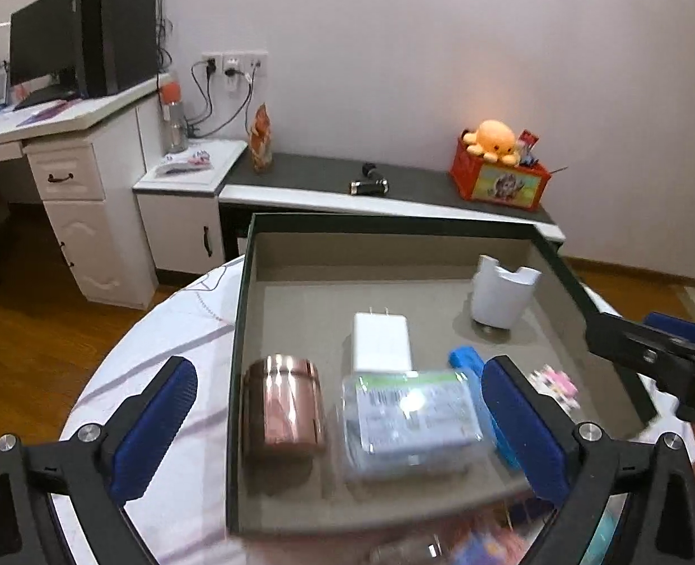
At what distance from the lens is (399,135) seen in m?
1.196

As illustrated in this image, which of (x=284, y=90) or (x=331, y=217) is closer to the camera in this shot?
(x=331, y=217)

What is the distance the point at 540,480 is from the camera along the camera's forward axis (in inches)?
2.63

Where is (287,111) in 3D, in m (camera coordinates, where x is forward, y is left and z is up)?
(1.133, 0.216, 0.620)

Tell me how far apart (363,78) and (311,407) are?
1.174 meters

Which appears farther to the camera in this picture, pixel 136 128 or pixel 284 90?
pixel 284 90

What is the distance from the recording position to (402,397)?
0.634ft

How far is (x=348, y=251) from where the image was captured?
30.2 centimetres

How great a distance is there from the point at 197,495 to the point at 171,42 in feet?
4.503

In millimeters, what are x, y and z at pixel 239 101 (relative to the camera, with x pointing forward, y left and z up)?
(1092, 393, 655)

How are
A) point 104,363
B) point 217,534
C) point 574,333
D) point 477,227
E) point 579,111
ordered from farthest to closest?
point 579,111 → point 477,227 → point 574,333 → point 104,363 → point 217,534

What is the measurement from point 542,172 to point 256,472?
4.133 ft

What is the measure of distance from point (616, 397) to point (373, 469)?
202 mm

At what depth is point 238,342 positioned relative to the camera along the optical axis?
18.8 centimetres

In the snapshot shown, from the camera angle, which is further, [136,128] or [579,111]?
[579,111]

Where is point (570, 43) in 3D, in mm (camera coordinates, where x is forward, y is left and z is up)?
(873, -876, 891)

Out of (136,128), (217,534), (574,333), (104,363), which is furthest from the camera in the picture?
(136,128)

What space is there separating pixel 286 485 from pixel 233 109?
1.265 metres

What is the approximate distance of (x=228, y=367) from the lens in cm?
23.0

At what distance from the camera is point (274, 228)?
0.282 m

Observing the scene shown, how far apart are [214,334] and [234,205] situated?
82.4 centimetres

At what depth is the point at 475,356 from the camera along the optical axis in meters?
0.242

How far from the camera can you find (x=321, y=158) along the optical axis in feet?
4.028
